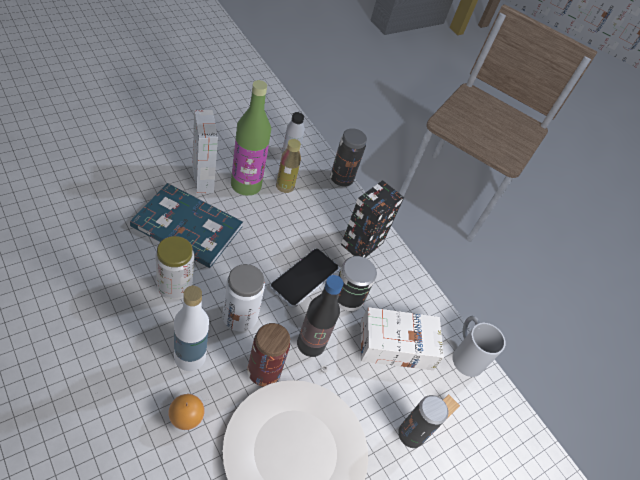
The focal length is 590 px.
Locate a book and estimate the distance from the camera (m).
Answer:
[187,223], 1.309 m

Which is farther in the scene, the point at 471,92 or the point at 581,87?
the point at 581,87

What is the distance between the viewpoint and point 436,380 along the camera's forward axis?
1.211m

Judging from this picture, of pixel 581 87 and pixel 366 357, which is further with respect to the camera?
pixel 581 87

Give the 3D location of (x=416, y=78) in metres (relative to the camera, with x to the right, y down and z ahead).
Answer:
(0.563, -0.943, 3.430)

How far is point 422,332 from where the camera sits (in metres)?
1.202

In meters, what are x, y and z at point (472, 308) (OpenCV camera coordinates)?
(0.647, 0.290, 2.492)

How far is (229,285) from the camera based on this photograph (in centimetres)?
109.2

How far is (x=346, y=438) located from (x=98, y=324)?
0.524 meters

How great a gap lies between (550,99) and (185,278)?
1.961 meters

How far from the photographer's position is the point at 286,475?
3.395 ft

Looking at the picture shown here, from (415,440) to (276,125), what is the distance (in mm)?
897

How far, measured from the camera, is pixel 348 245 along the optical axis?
4.459 feet

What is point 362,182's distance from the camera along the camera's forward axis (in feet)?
9.264

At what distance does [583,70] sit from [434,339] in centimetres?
167.1

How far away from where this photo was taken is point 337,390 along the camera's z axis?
1155 millimetres

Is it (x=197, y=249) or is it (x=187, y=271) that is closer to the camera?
(x=187, y=271)

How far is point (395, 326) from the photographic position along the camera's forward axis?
119.8 cm
